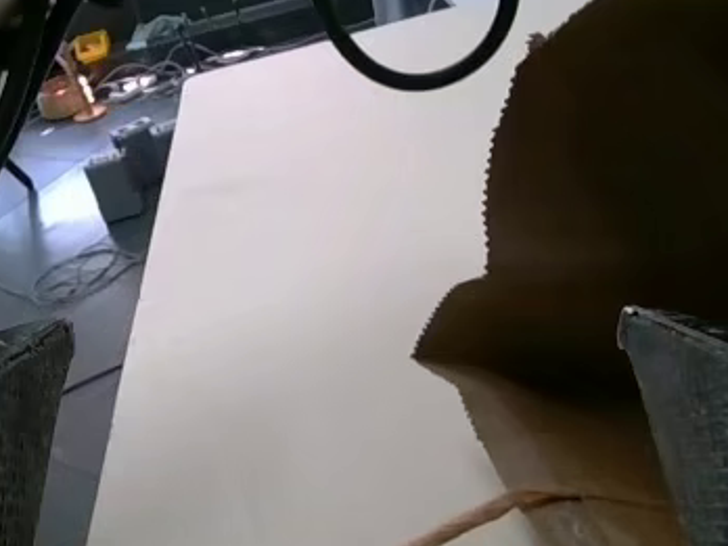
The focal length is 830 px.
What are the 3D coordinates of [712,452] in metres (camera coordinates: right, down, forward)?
(0.035, 0.018, 0.089)

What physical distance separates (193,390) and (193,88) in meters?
0.369

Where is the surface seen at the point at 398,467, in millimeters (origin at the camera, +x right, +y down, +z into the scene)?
(10, 61, 262)

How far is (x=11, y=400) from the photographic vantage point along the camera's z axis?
0.079 meters

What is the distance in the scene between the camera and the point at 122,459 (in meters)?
0.297

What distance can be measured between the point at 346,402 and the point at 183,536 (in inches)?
2.92

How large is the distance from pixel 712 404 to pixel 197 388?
25.9 centimetres

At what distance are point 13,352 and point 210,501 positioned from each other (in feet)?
0.661

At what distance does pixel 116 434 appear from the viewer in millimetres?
309

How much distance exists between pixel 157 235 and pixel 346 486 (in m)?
0.229

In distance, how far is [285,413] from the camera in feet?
0.981

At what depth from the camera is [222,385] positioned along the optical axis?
12.69 inches

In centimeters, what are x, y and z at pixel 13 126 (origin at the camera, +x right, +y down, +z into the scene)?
(-8.3, -3.5, 18.6)

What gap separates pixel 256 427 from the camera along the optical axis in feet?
0.971

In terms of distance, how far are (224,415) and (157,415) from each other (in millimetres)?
29

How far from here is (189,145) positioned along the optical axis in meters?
0.538

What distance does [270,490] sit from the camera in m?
0.269

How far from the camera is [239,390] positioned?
1.041ft
